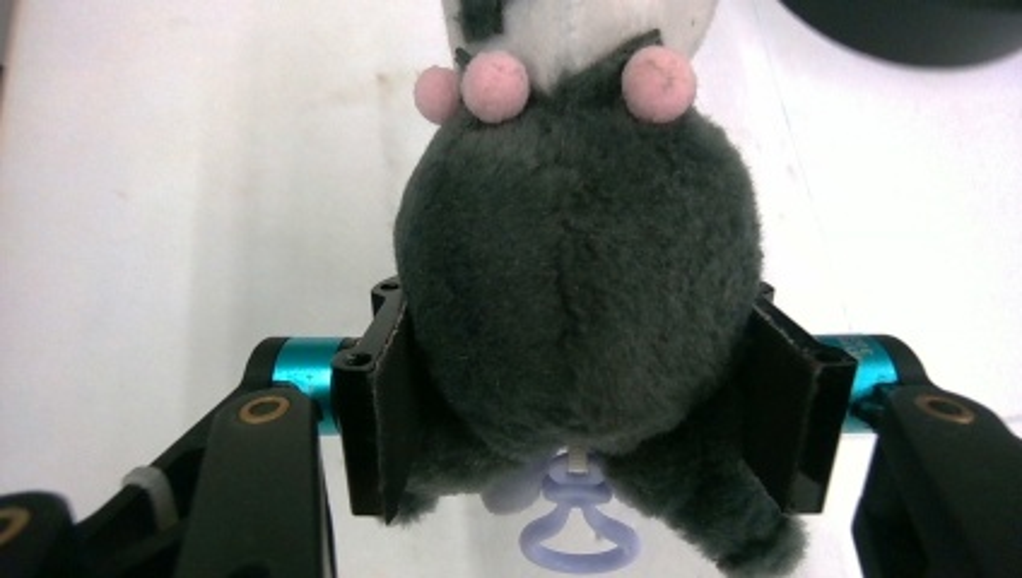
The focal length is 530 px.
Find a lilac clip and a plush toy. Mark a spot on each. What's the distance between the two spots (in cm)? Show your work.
Lilac clip: at (572, 482), depth ≈ 9.2 cm
Plush toy: at (577, 234), depth ≈ 7.2 cm
Gap in the image plane ≈ 4.2 cm
Depth gap = 9.2 - 7.2 = 2.0 cm
Total distance = √(gap in the image plane² + depth gap²) = √(4.2² + 2.0²) = 4.7 cm
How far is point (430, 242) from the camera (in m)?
0.080
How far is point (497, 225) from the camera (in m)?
0.075
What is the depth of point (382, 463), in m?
0.073
